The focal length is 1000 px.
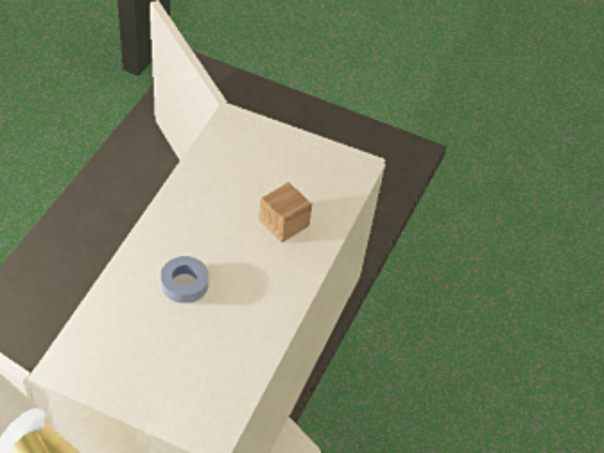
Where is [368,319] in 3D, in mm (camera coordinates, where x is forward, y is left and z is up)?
(2434, -161, -226)

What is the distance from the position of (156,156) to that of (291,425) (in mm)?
573

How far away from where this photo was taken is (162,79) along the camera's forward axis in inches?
66.56

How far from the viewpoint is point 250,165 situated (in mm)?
1404

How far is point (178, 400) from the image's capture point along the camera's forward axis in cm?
115.7

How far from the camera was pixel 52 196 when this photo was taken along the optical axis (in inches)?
102.35

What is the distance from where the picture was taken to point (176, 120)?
1.694 metres

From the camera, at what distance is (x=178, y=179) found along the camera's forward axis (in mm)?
1377

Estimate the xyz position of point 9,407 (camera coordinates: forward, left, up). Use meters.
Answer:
(0.799, 0.241, -0.149)

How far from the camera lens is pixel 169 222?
1.327 meters

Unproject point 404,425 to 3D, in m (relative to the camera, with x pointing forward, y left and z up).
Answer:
(2.257, -0.231, -0.450)

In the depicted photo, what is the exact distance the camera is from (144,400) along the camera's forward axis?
1.153 meters

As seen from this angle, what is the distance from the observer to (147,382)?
1169mm
